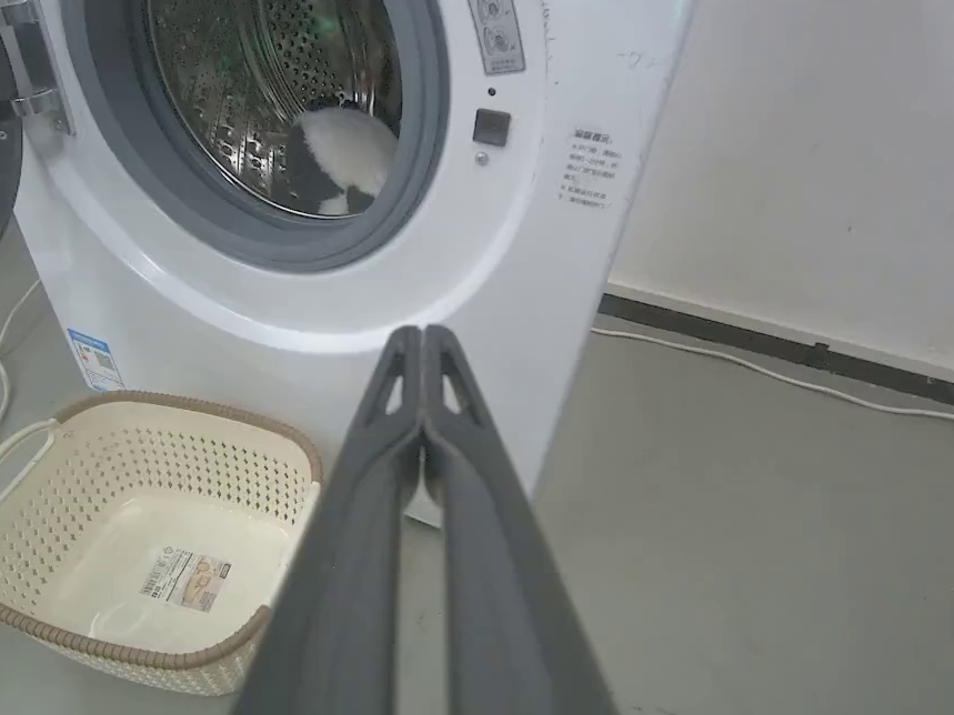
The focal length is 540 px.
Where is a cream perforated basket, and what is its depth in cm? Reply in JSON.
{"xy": [128, 550], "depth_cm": 60.5}
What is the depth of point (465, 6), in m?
0.324
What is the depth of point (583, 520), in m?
0.676
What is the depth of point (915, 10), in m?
0.608
